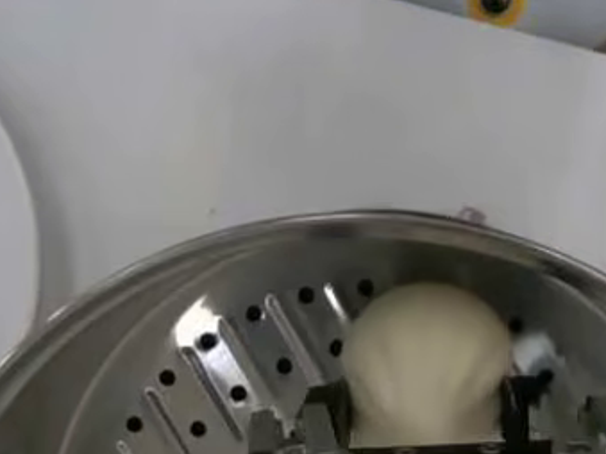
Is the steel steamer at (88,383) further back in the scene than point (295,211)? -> No
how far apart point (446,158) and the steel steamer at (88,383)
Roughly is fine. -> Around 24cm, point to point.
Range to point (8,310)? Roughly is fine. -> Around 41cm.
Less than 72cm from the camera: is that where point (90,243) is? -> Yes
